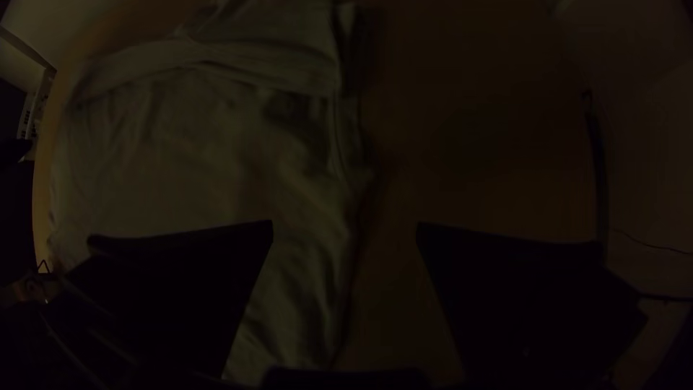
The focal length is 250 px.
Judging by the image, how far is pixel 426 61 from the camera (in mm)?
216

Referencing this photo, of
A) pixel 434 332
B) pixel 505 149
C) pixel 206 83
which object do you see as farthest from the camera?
pixel 206 83

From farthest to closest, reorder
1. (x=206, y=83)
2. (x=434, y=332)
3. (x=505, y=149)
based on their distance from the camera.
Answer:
(x=206, y=83), (x=505, y=149), (x=434, y=332)

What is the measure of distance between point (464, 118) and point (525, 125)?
2.90 inches

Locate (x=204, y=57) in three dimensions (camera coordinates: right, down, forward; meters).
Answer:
(-0.155, -0.119, 0.224)

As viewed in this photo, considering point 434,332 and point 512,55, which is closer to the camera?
point 434,332

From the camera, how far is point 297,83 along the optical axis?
21.6cm

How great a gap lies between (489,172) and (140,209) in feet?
1.183

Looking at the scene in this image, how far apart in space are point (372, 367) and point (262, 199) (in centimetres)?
18.5

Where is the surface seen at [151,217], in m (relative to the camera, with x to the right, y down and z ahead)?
(-0.208, 0.057, 0.202)

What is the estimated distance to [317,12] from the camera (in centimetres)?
22.9

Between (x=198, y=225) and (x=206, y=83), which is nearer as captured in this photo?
(x=198, y=225)

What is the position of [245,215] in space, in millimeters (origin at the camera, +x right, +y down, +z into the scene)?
(-85, 44, 199)

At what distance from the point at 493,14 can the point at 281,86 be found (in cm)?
27.0

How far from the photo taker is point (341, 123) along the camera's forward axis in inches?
8.18

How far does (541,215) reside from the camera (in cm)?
18.4

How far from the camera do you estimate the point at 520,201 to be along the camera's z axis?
0.618 ft

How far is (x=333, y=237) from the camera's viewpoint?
192mm

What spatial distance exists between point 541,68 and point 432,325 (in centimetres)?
30.3

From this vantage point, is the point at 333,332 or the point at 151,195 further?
the point at 151,195

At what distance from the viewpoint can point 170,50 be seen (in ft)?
0.738

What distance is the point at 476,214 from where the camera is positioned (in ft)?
0.622

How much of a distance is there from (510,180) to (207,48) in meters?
0.337
